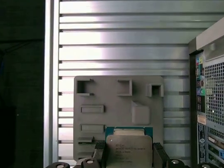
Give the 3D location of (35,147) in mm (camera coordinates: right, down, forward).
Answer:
(-577, 480, 1254)

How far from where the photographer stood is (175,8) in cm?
40.5

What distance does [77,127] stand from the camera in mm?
403

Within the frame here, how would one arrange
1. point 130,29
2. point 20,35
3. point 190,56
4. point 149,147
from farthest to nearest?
point 20,35 → point 130,29 → point 190,56 → point 149,147

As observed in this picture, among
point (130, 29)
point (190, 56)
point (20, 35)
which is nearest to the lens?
point (190, 56)

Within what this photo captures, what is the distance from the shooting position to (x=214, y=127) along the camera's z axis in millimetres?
302

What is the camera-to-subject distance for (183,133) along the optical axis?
0.394 meters

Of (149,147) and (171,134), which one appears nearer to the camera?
(149,147)

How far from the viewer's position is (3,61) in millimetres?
1294

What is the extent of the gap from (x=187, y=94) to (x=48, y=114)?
0.350m

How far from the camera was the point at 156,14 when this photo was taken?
1.340ft

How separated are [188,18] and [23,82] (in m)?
1.242

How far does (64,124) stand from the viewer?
41.6cm

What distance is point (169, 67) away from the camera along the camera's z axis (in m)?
0.403

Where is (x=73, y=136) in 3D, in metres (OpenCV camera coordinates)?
(-0.093, 0.128, 0.404)

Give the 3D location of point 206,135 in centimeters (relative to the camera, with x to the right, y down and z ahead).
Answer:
(21.1, 11.6, 35.9)

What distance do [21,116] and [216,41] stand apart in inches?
53.32

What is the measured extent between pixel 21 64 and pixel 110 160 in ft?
4.422

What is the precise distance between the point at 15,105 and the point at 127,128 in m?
1.351

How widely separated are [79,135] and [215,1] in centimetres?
47.3

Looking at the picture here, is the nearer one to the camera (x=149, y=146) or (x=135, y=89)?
(x=149, y=146)

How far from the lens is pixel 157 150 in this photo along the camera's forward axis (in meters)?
0.137
